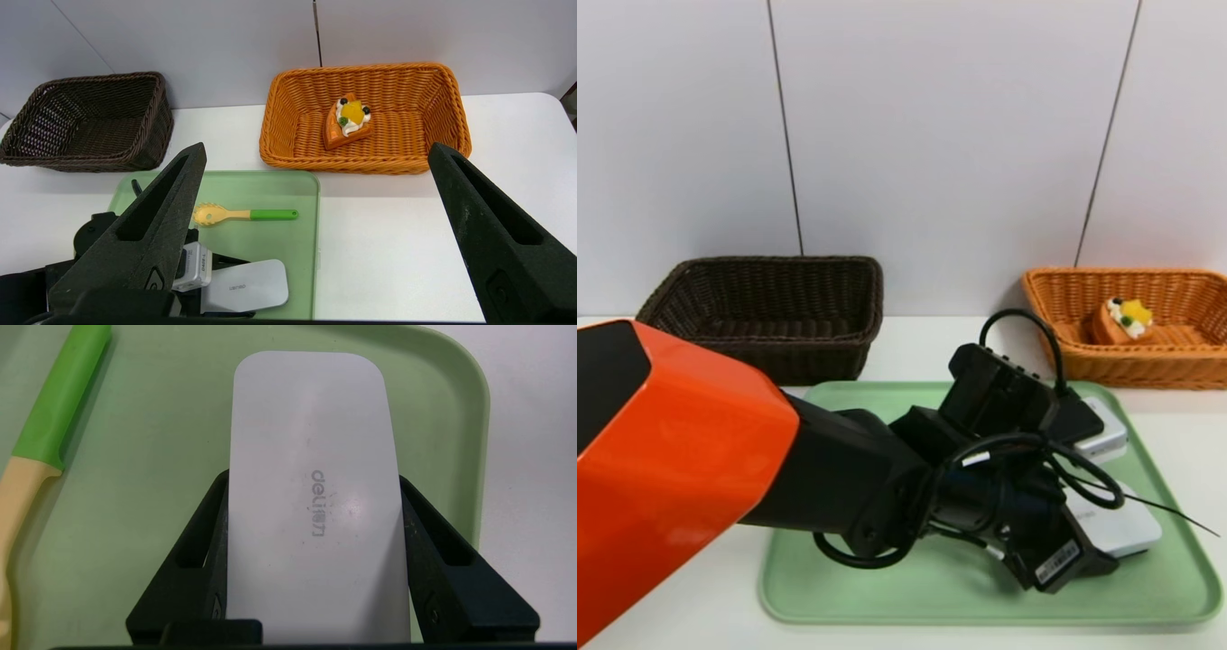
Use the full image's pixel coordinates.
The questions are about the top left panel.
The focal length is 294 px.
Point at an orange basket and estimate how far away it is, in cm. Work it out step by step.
Location: (451, 82)
Opposite edges: (262, 122), (466, 117)
Span in pixels = sqrt((466 - 262)**2 + (122 - 117)**2) = 204 px
Real span ~ 29.9 cm
Depth = focal length * real span / span in pixels = 294 * 29.9 / 204 = 43.1 cm
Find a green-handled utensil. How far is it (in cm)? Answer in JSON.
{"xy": [245, 214], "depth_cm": 46.9}
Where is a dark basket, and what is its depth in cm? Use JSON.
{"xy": [149, 85], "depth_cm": 56.7}
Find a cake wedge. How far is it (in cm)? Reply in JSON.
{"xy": [348, 122], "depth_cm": 46.8}
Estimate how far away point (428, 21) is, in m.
0.423
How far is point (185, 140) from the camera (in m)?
0.596
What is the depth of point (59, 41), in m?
0.518
